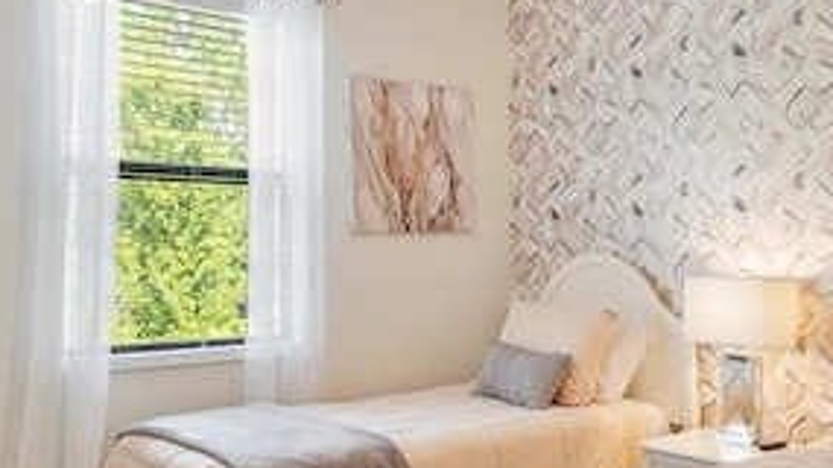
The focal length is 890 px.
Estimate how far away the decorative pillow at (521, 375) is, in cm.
347.9
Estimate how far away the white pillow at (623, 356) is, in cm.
361.1
